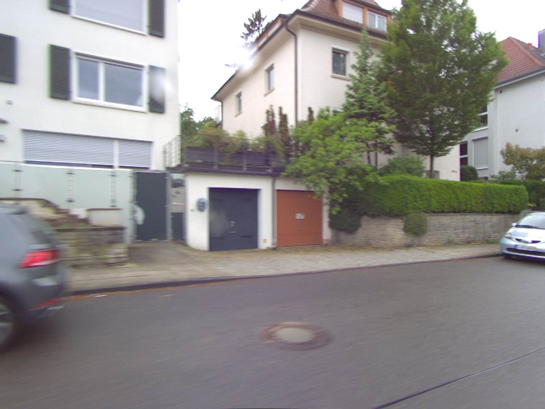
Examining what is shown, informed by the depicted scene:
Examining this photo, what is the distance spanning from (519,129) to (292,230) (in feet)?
64.2

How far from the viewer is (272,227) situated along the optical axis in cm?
1283

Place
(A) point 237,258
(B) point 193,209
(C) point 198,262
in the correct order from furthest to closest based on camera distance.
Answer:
(B) point 193,209 → (A) point 237,258 → (C) point 198,262

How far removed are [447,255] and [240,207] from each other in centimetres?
699

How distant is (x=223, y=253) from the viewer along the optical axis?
9.49 meters

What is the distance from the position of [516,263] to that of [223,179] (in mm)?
9104

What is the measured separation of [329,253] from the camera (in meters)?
9.97

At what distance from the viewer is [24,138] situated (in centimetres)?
1102

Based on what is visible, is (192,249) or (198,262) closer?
(198,262)

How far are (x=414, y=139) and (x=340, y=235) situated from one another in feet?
17.8

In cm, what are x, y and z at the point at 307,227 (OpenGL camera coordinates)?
(144, -90, -1393)

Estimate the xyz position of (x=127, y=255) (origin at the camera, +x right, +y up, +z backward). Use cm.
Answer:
(-351, -117, -800)

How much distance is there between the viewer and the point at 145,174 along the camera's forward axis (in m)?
10.3

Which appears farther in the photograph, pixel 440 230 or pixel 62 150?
pixel 440 230

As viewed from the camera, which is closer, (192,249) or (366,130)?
(192,249)

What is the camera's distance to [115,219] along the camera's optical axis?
8.01 m

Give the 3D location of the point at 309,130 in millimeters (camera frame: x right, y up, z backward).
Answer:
(1336, 2565, -12158)

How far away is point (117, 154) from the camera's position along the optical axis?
1250 centimetres

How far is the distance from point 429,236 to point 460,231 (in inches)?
73.1

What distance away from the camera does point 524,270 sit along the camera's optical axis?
8271mm

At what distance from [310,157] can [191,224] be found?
4632 mm

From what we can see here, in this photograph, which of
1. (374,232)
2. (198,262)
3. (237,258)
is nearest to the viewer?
(198,262)

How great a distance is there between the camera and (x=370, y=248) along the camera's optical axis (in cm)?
1109
